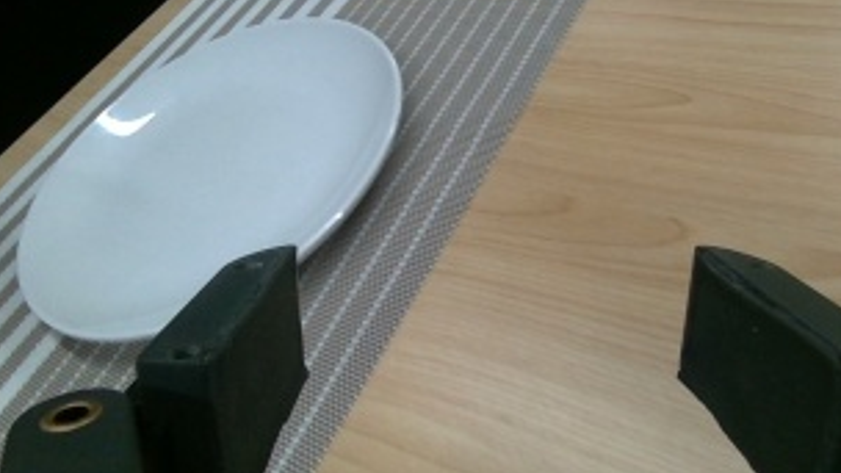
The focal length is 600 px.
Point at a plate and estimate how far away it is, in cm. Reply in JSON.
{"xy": [219, 170], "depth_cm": 30.3}
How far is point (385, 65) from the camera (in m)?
0.287
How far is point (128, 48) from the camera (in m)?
0.427
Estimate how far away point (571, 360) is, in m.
0.188
